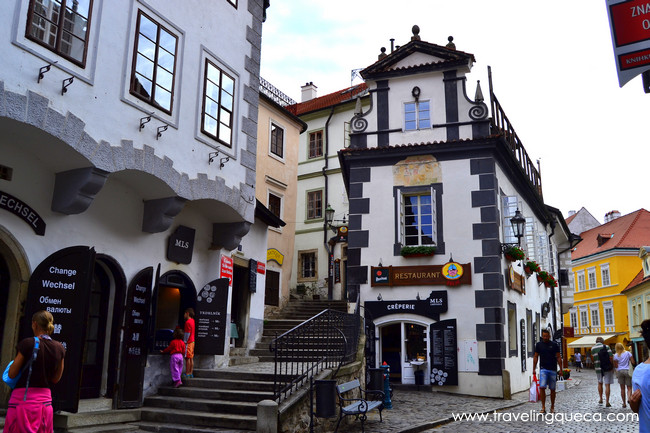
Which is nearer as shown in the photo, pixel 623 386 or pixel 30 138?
pixel 30 138

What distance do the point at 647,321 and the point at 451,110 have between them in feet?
45.8

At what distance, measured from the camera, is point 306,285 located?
27.7 m

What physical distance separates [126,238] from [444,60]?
12137 millimetres

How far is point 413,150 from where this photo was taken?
1852 cm

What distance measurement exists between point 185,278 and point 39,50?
5.45m

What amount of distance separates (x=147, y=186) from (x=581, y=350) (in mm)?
55422

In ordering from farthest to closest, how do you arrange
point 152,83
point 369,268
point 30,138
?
1. point 369,268
2. point 152,83
3. point 30,138

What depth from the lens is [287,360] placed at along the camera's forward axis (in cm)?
999

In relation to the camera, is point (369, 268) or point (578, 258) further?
point (578, 258)

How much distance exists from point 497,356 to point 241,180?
876 centimetres

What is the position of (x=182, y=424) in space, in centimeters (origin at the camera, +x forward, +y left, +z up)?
(970, 232, -338)

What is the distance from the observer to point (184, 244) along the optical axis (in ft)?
40.0

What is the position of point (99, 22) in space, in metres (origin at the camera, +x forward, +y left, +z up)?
(9.46, 3.58, 3.08)

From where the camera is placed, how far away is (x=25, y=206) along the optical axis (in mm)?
8859

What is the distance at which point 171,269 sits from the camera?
11898 millimetres

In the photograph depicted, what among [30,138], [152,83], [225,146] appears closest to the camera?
[30,138]

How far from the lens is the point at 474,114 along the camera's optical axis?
18.2 meters

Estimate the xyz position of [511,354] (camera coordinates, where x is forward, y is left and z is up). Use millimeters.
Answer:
(17922, -5606, -4148)

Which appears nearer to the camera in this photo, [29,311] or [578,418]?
[29,311]

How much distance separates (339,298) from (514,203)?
32.8 ft

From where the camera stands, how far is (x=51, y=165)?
921 centimetres

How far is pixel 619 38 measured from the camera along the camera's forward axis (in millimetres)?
6082
